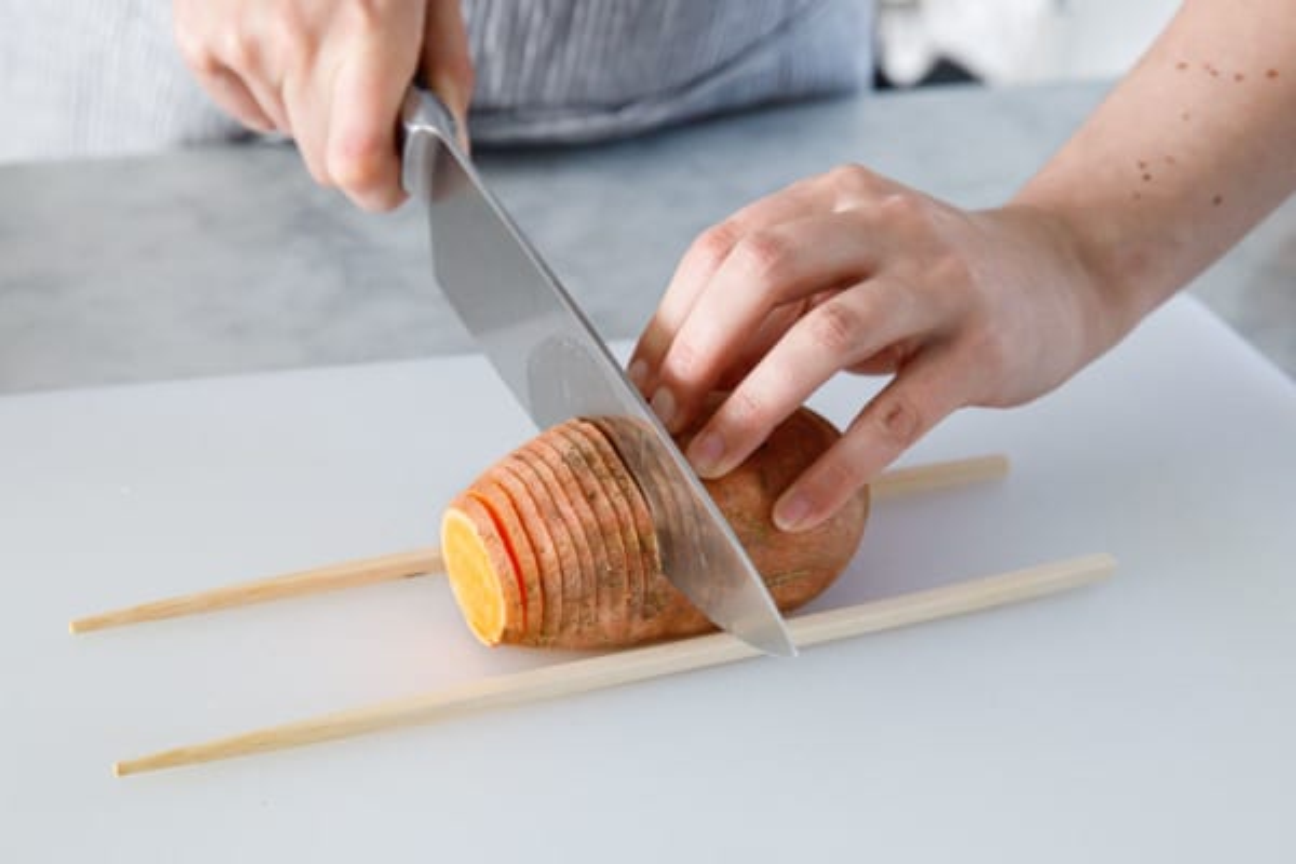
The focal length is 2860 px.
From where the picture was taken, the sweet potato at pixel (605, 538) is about 0.648 metres away.
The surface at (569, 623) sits 0.650 metres from the camera.
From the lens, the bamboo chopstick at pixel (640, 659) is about 0.652 metres away.
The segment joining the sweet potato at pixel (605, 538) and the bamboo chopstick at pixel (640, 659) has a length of 0.029 metres.
